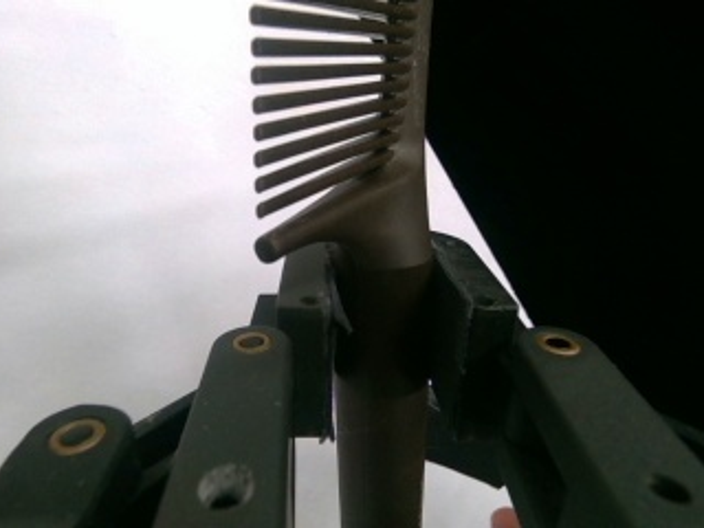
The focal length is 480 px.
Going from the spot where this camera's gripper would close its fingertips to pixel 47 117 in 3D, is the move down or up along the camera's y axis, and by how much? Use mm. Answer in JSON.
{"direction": "up", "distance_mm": 57}

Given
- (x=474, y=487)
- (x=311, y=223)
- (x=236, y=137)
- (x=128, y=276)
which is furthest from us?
(x=474, y=487)

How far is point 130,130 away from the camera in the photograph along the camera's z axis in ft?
0.651

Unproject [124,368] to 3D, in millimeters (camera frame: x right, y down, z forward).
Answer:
(-78, 36, 160)

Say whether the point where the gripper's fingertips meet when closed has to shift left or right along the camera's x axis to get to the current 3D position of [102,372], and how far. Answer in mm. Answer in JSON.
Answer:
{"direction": "left", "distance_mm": 87}

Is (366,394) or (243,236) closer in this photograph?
(366,394)

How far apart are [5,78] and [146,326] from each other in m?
0.105

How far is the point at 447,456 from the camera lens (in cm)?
12.8

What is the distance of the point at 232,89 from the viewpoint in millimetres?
254

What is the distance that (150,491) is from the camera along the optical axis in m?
0.059

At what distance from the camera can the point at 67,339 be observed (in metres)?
0.150

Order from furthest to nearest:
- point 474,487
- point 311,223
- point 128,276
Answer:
point 474,487 → point 128,276 → point 311,223

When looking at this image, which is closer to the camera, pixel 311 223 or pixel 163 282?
pixel 311 223

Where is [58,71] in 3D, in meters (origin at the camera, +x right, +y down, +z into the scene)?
(-0.117, -0.077, 0.183)

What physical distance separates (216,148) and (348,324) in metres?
0.169

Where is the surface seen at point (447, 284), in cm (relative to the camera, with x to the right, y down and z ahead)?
(1.7, 0.4, 8.6)

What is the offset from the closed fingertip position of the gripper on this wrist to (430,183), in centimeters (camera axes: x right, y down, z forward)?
(5.6, -6.4, 25.9)

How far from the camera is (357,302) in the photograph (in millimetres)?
89

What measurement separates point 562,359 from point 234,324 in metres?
0.151

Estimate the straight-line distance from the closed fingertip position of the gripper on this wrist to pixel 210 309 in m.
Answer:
0.103

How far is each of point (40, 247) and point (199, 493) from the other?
0.142 m

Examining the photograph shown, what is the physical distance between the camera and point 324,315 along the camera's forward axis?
0.077 m

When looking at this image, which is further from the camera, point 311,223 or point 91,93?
point 91,93

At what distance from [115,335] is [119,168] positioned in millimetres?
70

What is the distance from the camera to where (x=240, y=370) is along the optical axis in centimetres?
6.6

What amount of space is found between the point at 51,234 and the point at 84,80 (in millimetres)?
73

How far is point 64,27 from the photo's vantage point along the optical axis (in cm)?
19.3
